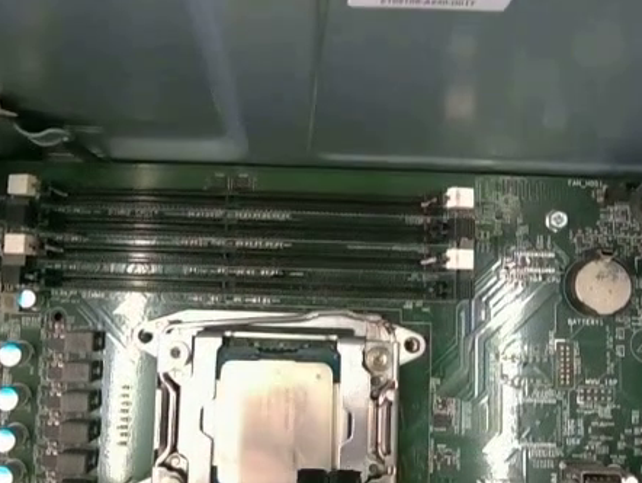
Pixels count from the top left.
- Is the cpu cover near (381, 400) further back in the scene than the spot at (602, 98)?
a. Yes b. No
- a.
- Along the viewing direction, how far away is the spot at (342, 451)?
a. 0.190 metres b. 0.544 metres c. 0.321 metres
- a.
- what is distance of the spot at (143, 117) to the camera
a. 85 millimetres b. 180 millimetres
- b.
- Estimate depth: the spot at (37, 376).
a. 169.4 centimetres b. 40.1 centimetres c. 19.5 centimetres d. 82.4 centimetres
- c.
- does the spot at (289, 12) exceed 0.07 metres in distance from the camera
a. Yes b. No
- a.
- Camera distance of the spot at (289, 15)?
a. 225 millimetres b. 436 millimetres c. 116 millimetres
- c.
